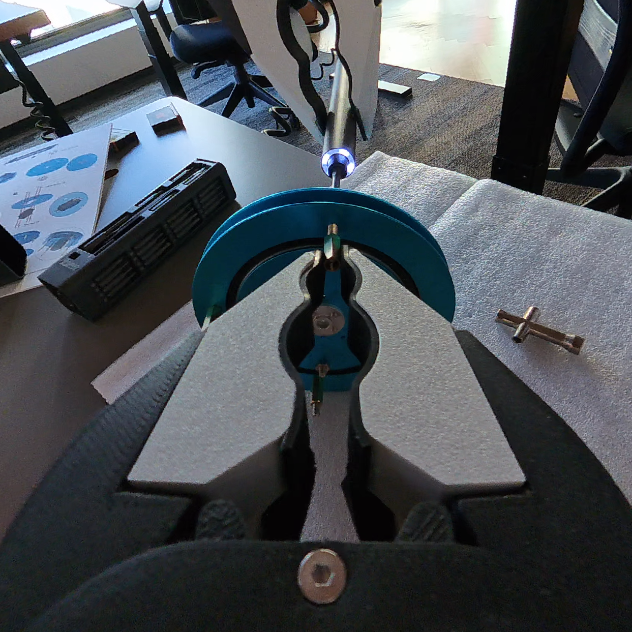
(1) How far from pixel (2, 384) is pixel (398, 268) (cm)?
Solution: 29.0
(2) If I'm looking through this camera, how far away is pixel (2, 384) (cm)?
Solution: 29.9
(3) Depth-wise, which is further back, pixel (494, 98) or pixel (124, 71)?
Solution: pixel (124, 71)
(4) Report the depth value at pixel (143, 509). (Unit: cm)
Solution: 6.5
